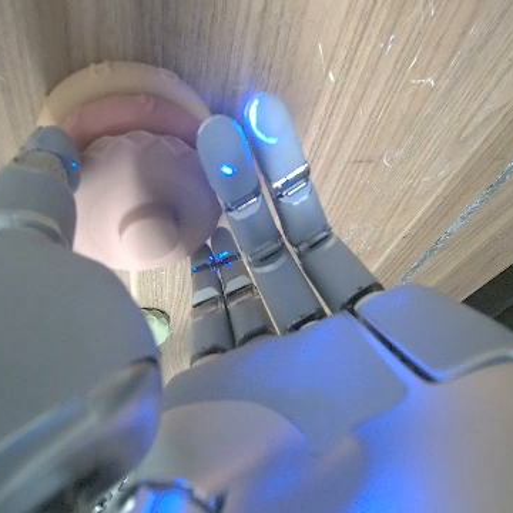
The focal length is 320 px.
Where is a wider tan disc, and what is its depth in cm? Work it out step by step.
Location: (107, 86)
Edges: (47, 95), (191, 88)
Apparent size = sqrt((191 - 47)**2 + (95 - 88)**2) = 144 px
Real size ~ 6.1 cm
Distance = focal length * real size / apparent size = 320 * 6.1 / 144 = 13.6 cm
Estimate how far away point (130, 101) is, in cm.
12.7
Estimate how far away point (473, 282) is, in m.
0.551
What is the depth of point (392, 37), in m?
0.171
